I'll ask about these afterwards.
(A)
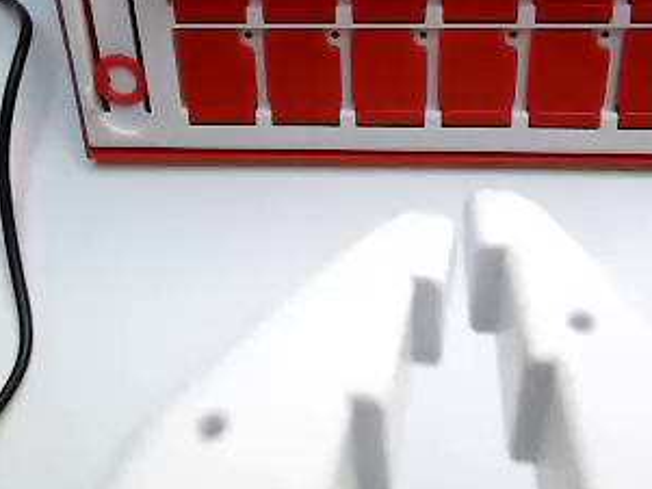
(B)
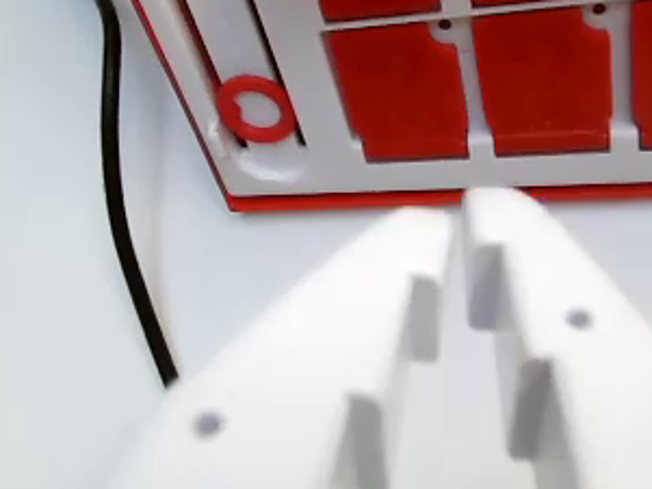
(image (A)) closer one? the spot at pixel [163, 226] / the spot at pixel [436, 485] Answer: spot at pixel [436, 485]
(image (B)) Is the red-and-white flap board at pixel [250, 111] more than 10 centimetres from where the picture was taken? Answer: yes
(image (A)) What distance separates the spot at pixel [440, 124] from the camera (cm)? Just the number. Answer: 26.9
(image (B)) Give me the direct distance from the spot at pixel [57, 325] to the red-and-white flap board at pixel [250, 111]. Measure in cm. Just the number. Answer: 8.5
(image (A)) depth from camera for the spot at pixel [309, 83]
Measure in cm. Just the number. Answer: 26.7
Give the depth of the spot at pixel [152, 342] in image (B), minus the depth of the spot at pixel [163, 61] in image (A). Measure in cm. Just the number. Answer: -6.4
